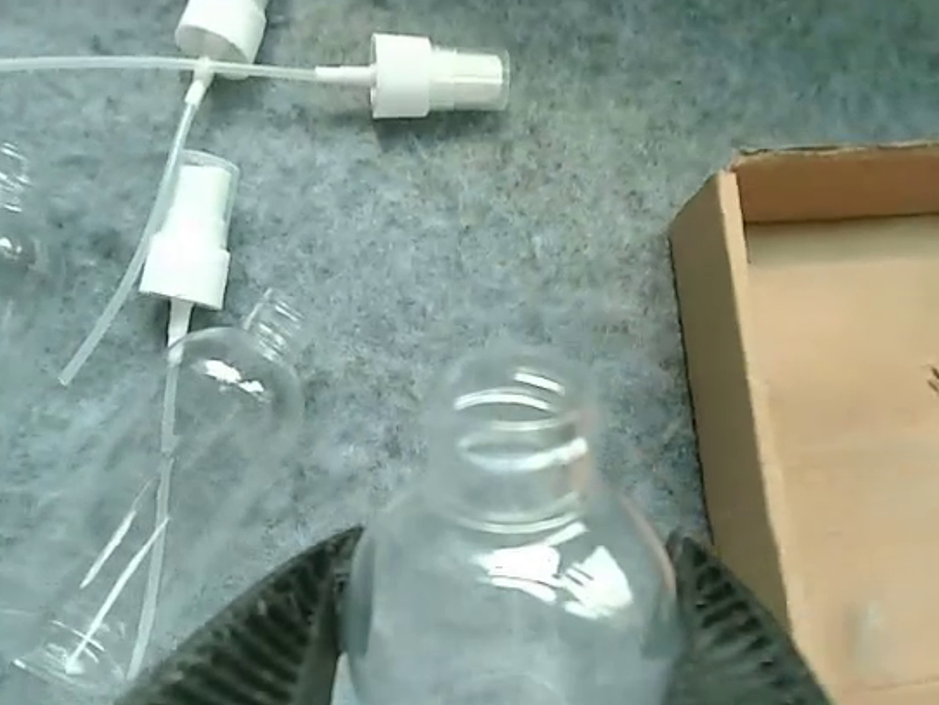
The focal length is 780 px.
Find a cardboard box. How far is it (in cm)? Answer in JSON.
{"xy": [828, 264], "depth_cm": 24.9}
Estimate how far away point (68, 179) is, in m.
0.235
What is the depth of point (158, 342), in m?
0.230
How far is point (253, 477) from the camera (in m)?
0.227
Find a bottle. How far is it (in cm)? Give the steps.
Position in the image: (155, 510)
Edge pixels: (42, 674), (287, 302)
Size in pixels = √((287 − 42)² + (674 − 302)²) = 445 px
True size ≈ 12.4 cm
Depth = focal length × true size ÷ size in pixels = 780 × 12.4 ÷ 445 = 21.7 cm
